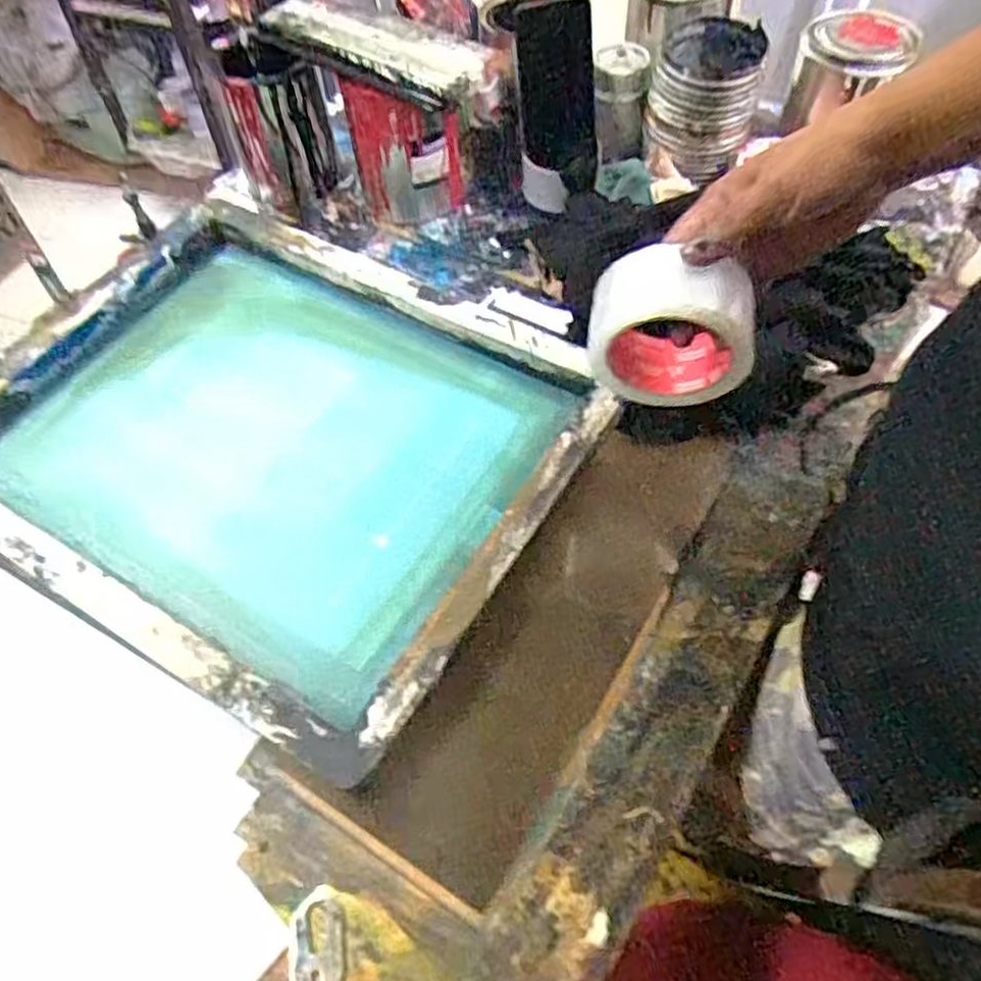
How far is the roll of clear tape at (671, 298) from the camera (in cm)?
48.0
